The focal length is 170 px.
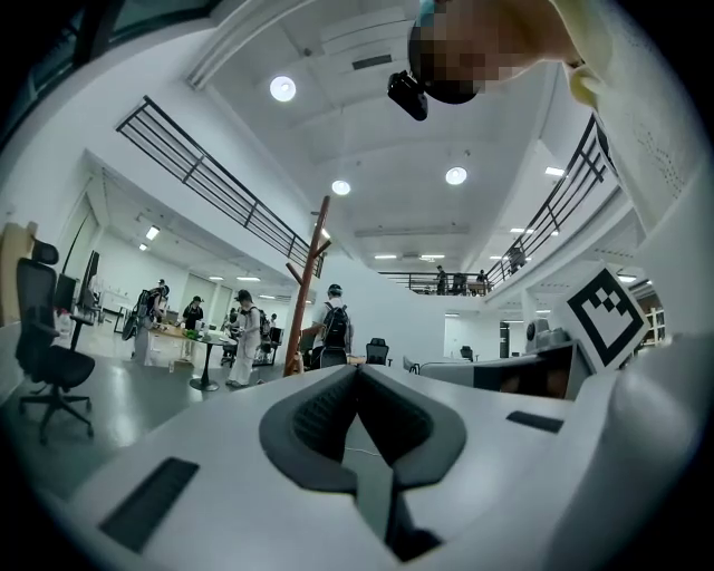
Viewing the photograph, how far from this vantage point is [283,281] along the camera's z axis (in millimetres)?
5274

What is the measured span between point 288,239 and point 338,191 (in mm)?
2227

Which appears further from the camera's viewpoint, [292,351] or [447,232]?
[447,232]

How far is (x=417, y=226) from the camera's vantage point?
7106 mm

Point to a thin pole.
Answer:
[302,284]

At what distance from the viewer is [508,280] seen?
4.114 m

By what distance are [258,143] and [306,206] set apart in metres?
2.803

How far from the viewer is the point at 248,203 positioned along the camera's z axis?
3319 millimetres

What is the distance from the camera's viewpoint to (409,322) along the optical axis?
186.88 inches

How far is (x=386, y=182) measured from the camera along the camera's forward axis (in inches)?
207.42

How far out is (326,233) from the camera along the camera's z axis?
7935 mm

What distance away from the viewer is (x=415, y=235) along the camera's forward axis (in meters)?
7.692

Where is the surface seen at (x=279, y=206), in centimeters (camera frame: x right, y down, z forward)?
(-233.7, -236.0, 456.5)

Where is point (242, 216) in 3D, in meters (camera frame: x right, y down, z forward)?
(-2.606, -1.554, 3.266)

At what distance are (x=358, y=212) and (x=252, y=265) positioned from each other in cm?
470.9

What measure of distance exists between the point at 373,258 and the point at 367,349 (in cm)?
704.1

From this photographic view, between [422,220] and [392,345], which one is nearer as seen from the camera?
[392,345]

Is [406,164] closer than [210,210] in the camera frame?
No
